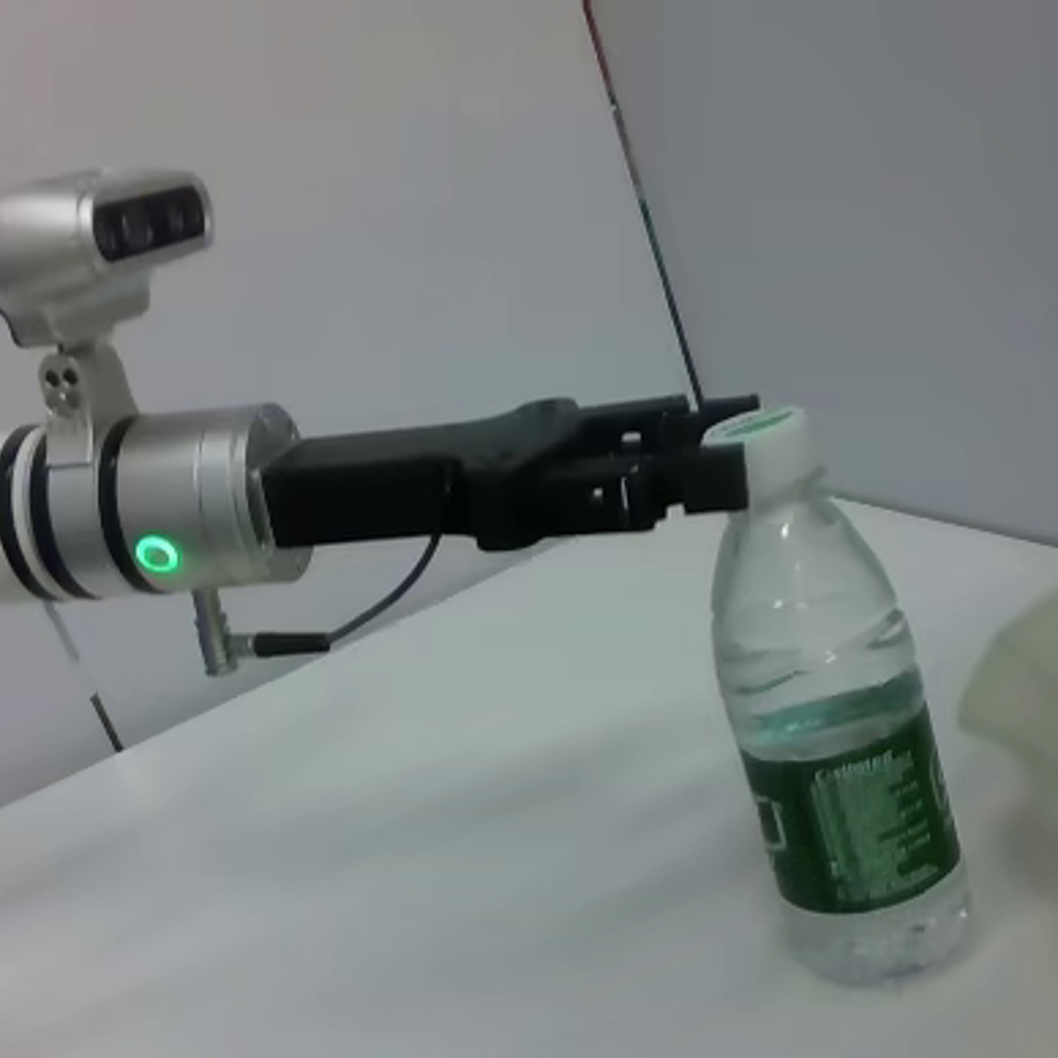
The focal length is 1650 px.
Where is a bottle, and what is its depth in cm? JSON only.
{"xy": [841, 734], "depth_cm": 49.2}
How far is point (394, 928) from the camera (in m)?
0.647
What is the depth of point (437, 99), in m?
0.907
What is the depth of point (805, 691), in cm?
48.9
